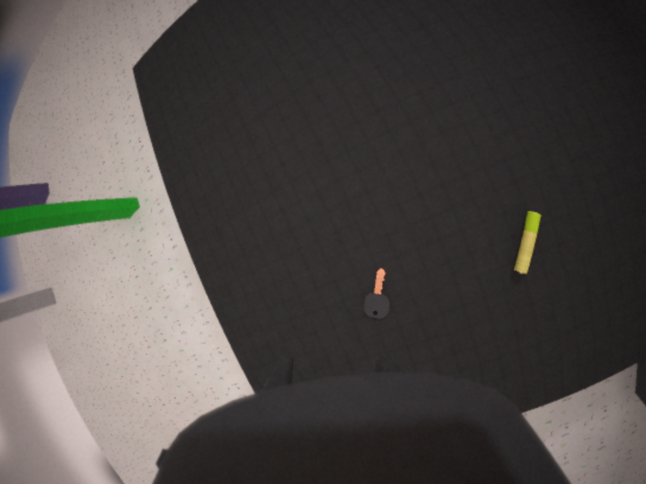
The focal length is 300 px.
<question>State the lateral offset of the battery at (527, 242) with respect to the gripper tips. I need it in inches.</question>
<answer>5.6 in to the right</answer>
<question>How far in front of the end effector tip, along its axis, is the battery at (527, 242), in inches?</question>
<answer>2.8 in</answer>
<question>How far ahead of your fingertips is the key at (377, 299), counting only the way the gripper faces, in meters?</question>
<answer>0.115 m</answer>
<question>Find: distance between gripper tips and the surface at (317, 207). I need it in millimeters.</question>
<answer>151 mm</answer>
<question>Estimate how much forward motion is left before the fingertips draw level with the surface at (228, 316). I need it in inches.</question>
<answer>6.7 in</answer>
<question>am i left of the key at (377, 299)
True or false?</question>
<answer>true</answer>
